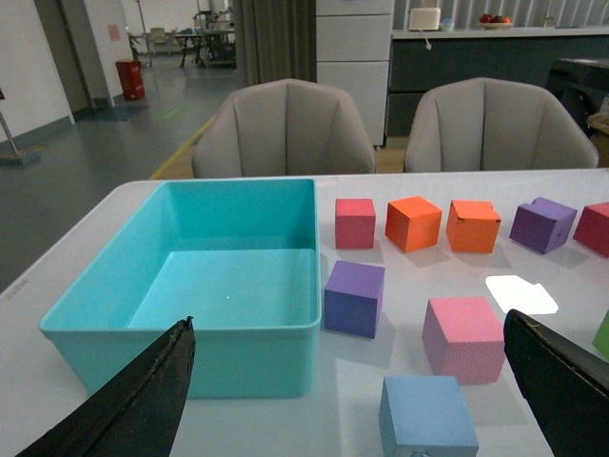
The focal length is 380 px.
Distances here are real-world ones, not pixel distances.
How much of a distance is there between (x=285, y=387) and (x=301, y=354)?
52 mm

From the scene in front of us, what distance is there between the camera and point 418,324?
1.483 ft

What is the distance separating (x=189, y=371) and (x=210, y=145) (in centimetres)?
95.7

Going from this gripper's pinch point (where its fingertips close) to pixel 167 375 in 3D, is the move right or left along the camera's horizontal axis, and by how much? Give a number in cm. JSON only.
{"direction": "left", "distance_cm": 3.9}

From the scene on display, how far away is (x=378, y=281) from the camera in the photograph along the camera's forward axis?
42.1cm

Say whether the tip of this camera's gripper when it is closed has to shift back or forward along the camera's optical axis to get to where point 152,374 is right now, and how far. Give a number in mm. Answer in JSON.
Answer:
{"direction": "back", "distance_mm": 24}

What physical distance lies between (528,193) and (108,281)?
773mm

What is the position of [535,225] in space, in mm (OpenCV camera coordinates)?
(347, -14, 565)

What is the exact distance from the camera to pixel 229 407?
0.362 metres

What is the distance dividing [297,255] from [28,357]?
14.02 inches

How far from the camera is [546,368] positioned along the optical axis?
8.4 cm

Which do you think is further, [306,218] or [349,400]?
[306,218]

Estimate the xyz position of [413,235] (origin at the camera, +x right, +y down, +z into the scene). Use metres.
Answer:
(0.164, 0.002, 0.569)

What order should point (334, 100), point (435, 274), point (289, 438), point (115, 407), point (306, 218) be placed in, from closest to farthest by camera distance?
point (115, 407)
point (289, 438)
point (435, 274)
point (306, 218)
point (334, 100)

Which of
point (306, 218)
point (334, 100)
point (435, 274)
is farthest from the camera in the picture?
point (334, 100)

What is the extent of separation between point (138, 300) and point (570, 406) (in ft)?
1.607

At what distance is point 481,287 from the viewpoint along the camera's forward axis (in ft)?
1.675

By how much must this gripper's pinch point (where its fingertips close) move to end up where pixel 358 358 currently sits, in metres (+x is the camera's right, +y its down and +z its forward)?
(0.050, 0.113, 0.308)

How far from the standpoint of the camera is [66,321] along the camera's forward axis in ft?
1.133

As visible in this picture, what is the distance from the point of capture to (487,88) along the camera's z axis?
1054 mm

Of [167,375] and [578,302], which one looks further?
[578,302]

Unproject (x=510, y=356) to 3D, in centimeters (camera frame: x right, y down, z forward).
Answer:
(5.4, 3.2, 9.8)

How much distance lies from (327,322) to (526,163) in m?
0.894

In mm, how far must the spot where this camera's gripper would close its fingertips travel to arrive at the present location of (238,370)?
266

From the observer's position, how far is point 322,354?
0.416 metres

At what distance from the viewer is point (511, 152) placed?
104.6 cm
